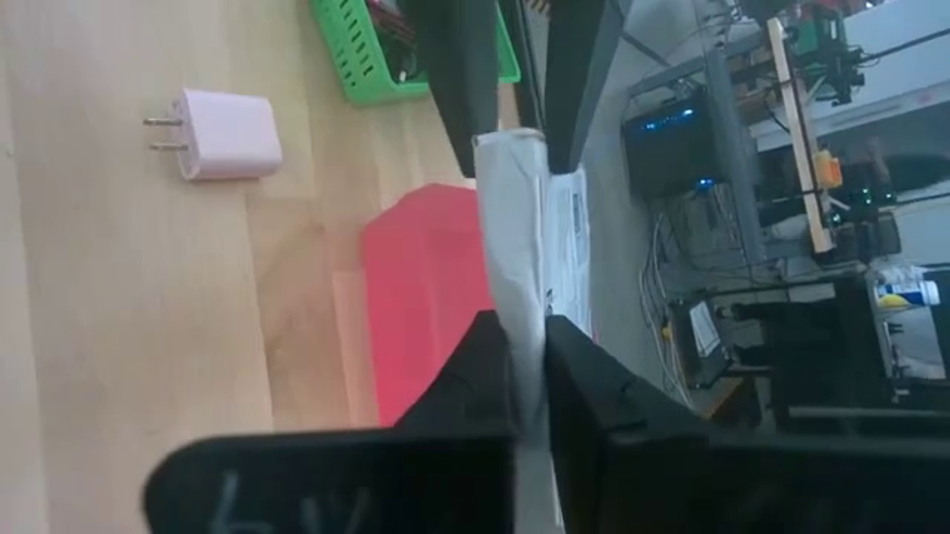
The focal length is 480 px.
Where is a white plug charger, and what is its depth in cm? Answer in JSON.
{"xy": [223, 134], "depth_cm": 23.9}
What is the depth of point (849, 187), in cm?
292.8
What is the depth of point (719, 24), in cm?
327.2
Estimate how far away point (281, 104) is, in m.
0.294
